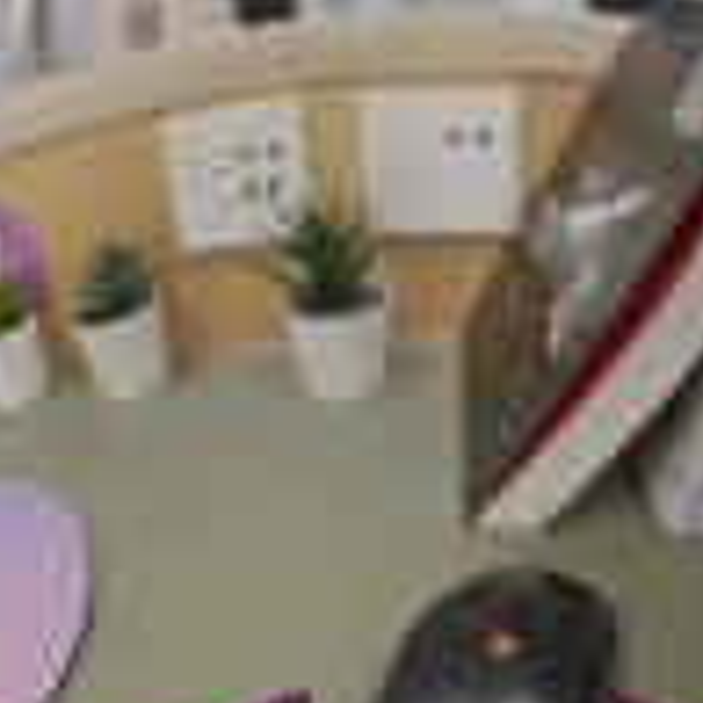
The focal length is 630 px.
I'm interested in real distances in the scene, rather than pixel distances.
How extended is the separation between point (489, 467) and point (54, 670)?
206 millimetres

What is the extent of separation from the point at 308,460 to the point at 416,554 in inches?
3.44

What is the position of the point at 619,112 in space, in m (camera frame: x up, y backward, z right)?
(0.120, -0.270, 0.122)

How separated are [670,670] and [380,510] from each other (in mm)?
146

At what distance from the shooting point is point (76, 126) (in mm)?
372

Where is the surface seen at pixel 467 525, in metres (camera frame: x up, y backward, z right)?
(-0.075, -0.266, 0.050)

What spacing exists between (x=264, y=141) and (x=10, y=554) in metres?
0.265

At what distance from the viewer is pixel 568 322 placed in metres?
0.238

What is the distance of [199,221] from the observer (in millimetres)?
388

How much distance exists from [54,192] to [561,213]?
0.328 metres

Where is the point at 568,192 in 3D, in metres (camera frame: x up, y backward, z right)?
(0.084, -0.301, 0.106)

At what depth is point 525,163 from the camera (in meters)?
0.350

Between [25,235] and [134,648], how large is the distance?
0.315m

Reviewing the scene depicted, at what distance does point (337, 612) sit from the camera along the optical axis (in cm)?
23.5

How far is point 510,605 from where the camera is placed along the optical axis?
0.171 m

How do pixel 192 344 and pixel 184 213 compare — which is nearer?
pixel 184 213

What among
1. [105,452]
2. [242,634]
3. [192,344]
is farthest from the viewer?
[192,344]

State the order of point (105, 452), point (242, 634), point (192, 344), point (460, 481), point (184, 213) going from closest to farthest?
1. point (242, 634)
2. point (460, 481)
3. point (105, 452)
4. point (184, 213)
5. point (192, 344)

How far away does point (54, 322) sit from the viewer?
447 millimetres

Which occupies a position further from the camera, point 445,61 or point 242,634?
point 445,61

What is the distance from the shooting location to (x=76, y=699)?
20.7 cm

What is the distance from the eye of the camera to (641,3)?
0.312 m

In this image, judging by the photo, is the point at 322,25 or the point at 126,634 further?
the point at 322,25
